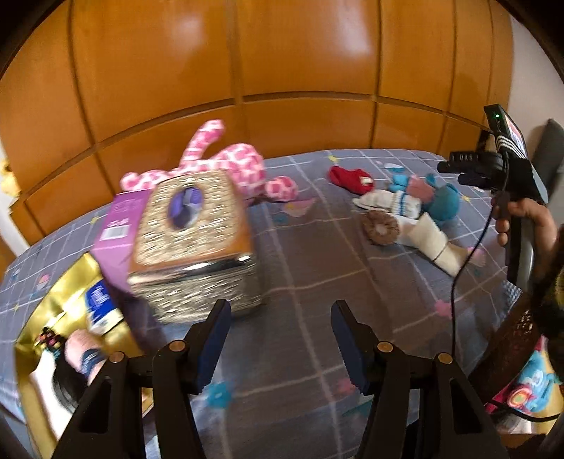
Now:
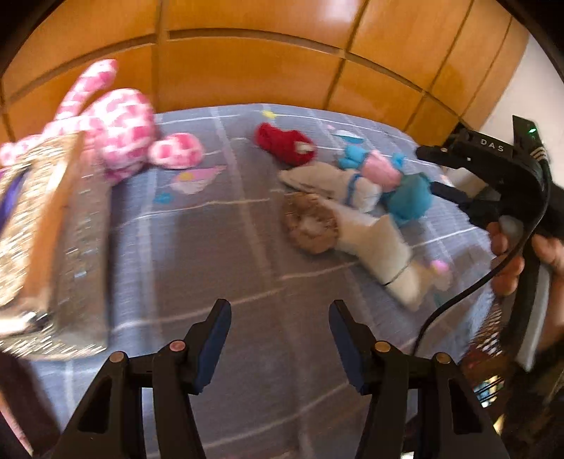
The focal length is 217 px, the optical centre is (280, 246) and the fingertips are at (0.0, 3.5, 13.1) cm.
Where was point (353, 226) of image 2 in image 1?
[406, 226]
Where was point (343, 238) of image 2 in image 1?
[402, 234]
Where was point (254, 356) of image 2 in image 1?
[359, 304]
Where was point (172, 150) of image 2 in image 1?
[280, 187]
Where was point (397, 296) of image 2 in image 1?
[444, 269]
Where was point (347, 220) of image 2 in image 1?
[402, 223]
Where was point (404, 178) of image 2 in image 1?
[437, 191]
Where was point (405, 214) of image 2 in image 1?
[442, 216]
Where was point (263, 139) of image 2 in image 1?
[336, 178]
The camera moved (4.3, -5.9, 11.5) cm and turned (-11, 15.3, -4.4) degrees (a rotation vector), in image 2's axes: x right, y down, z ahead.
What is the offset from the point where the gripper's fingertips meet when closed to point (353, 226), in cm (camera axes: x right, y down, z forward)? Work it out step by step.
Same point in image 1: (406, 226)
Lens distortion: significant, but it mostly cancels in the depth
With the camera's turn undone = (406, 226) rotated by (11, -15.3, 4.4) degrees = (343, 194)
Shift in y = 194 − 226 = -32 px
Pixels from centre = 194 − 246 = -52 px
Depth = (focal length × move down − pixels from centre × move ahead) ÷ shift = (217 × (-5.9) − (-52) × 11.5) ÷ (-32) = (-1280.3 − (-598)) ÷ (-32) = -682.3 ÷ (-32) = 21.3 cm
Right of the camera ≈ 7.4 cm
Down from the camera ≈ -2.1 cm
Offset = (right, down, depth) − fingertips = (7.4, -2.1, 21.3) − (0.0, 3.5, 13.1) = (7.4, -5.6, 8.2) cm
Between the fingers? no
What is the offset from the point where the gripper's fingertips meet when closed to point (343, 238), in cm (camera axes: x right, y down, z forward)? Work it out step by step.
Same point in image 1: (402, 234)
Lens distortion: significant, but it mostly cancels in the depth
With the camera's turn undone = (402, 234) rotated by (11, -15.3, 4.4) degrees = (338, 201)
Shift in y = 201 − 238 = -37 px
Pixels from centre = 201 − 246 = -45 px
Depth = (focal length × move down − pixels from centre × move ahead) ÷ shift = (217 × (-5.9) − (-45) × 11.5) ÷ (-37) = (-1280.3 − (-517.5)) ÷ (-37) = -762.8 ÷ (-37) = 20.6 cm
Right of the camera ≈ 6.2 cm
Down from the camera ≈ -0.8 cm
Offset = (right, down, depth) − fingertips = (6.2, -0.8, 20.6) − (0.0, 3.5, 13.1) = (6.2, -4.3, 7.5) cm
Between the fingers? no
